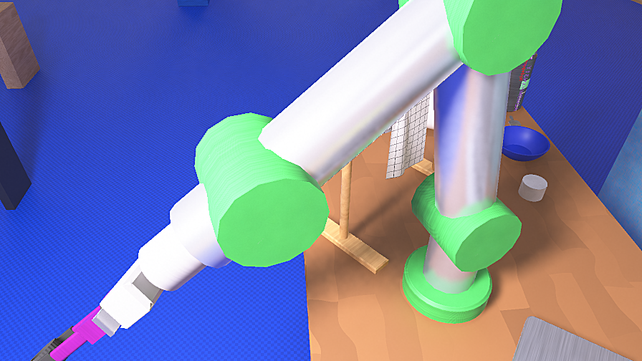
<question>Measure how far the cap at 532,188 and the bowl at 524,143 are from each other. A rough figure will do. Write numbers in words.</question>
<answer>Seventeen centimetres</answer>
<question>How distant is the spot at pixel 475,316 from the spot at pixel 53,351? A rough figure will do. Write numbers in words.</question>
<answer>Fifty centimetres</answer>
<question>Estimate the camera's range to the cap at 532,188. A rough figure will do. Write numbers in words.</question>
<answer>Eighty centimetres</answer>
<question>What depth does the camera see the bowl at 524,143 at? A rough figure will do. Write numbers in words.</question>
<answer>Ninety-four centimetres</answer>
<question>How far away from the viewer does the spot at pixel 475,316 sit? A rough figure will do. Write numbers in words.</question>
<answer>Sixty-two centimetres</answer>
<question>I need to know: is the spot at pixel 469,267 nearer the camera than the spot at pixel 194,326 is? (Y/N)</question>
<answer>Y</answer>
